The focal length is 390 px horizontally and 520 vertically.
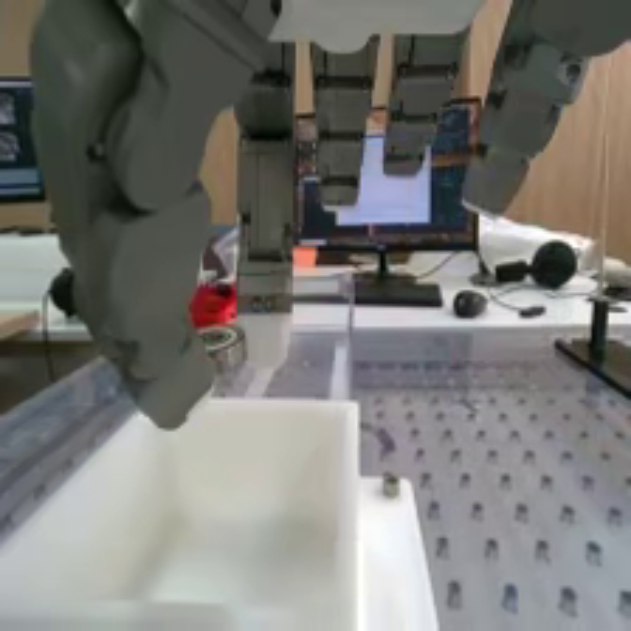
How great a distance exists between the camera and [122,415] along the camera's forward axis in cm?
32.4

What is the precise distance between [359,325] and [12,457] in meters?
0.598

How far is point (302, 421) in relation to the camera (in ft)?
0.608

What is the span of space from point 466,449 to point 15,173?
1.614 metres

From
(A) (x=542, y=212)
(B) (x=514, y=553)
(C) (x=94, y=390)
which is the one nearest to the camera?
(B) (x=514, y=553)

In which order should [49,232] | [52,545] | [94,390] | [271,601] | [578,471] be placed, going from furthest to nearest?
[49,232]
[94,390]
[578,471]
[271,601]
[52,545]

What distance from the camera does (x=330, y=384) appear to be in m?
0.334

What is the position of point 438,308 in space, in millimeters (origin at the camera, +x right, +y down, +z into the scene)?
(271, -10, 885)

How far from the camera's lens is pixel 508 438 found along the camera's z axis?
276 millimetres

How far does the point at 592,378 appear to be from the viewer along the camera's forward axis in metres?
0.358

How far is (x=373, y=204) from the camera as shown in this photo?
1103 mm

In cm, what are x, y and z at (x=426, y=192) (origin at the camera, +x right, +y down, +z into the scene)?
(29.7, -25.3, 107.0)

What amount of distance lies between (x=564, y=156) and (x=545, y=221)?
1.009 feet

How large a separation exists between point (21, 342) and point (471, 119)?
3.820 feet

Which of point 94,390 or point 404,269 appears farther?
point 404,269

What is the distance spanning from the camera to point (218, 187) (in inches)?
104.95

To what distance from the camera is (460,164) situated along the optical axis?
1.047m

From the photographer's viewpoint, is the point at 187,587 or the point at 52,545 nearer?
the point at 52,545

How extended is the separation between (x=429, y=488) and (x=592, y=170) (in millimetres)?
2767

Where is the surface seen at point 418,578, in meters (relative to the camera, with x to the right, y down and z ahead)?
(0.043, 0.087, 0.168)

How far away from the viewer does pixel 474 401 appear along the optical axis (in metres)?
0.330

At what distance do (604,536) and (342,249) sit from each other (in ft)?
3.160

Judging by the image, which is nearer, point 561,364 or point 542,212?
point 561,364
